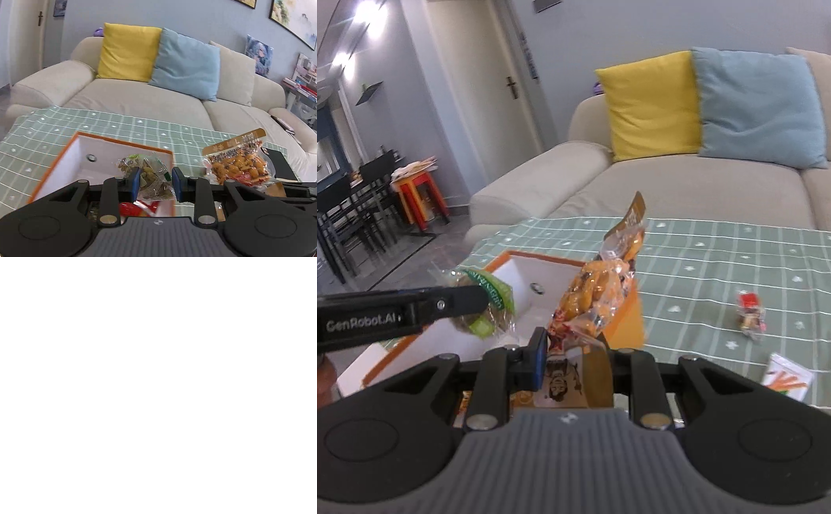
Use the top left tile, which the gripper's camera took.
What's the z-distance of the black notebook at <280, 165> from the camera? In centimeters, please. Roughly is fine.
57 cm
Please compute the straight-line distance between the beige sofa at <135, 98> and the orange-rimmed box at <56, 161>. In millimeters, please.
608 mm
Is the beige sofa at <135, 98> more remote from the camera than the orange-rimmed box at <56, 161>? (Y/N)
Y
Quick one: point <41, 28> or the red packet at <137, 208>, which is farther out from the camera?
Point <41, 28>
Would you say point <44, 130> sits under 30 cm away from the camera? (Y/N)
N
